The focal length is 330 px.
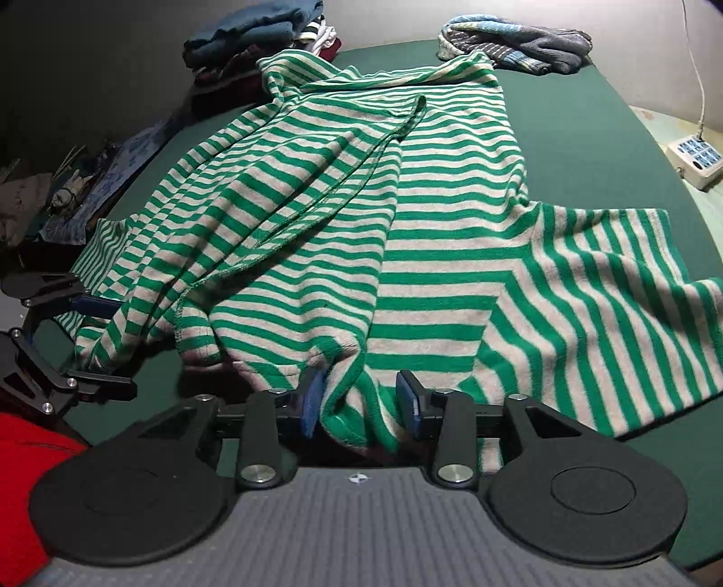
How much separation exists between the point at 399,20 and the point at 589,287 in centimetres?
65.1

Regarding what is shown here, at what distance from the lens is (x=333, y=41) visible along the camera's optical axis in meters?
0.533

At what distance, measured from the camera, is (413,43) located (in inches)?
21.74

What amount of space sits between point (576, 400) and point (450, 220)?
5.89 inches

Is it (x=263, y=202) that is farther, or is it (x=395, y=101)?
(x=395, y=101)

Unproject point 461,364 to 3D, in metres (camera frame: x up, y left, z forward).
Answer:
(-0.038, -0.055, 0.171)

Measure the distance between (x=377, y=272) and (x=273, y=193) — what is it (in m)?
0.120

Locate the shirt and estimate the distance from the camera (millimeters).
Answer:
[406,225], 238 millimeters

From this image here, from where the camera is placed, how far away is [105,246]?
322 mm

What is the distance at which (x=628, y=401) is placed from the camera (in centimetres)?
13.2

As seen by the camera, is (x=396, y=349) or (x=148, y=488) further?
(x=396, y=349)

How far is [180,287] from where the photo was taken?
230 millimetres

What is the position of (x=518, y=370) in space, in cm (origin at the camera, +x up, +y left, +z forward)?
(-3.9, -8.1, 15.2)

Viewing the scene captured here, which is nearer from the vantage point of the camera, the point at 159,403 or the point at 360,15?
the point at 159,403

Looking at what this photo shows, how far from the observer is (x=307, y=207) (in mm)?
267

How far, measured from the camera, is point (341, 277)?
21.8 cm

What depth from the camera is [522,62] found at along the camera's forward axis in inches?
14.55

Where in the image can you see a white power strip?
(696,158)

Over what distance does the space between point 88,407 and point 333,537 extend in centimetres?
28.3
